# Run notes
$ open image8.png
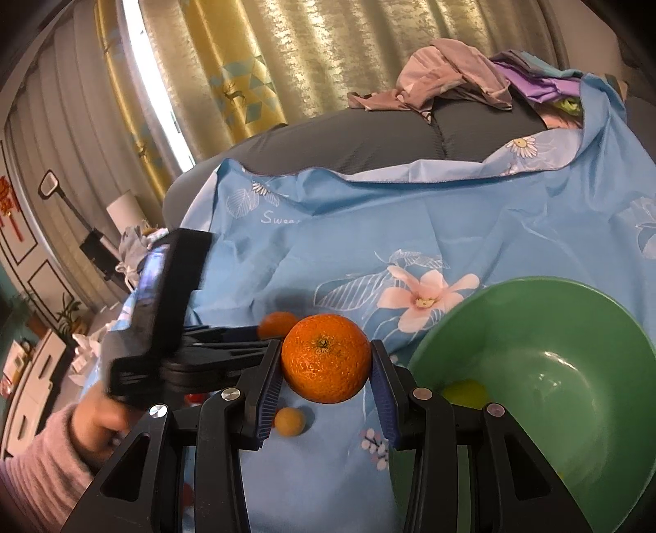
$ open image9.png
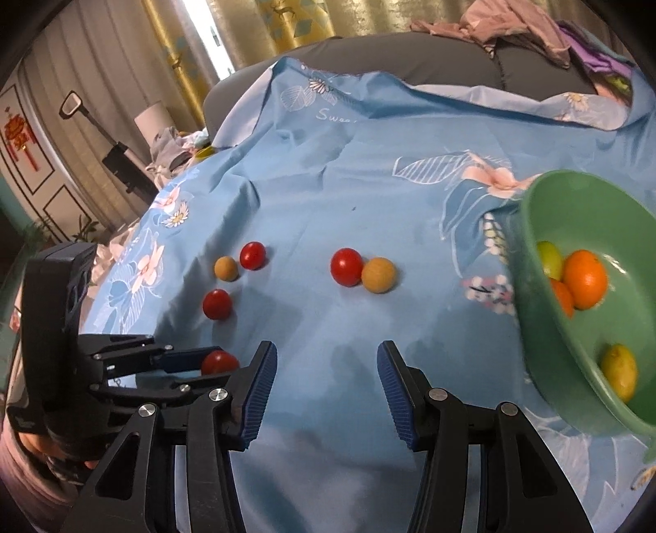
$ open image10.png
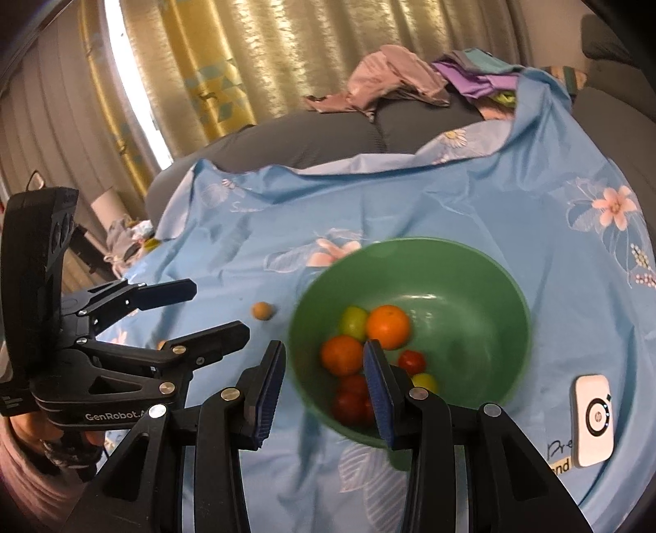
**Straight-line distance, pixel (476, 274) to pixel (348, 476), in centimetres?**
22.1 cm

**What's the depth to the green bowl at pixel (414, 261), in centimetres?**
26.1 cm

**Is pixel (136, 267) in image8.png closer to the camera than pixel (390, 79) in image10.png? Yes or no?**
no

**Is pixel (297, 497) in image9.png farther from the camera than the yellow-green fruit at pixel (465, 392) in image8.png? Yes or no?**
no

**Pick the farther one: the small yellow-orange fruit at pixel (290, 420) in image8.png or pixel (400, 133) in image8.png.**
pixel (400, 133) in image8.png

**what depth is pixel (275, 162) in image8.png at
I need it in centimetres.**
49.7 cm

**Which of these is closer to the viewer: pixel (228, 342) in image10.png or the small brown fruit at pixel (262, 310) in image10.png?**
pixel (228, 342) in image10.png

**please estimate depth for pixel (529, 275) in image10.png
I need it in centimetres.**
25.8 cm

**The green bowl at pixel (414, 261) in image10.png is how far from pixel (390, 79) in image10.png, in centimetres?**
47.5 cm

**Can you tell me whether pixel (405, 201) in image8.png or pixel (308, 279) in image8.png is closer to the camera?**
pixel (308, 279) in image8.png

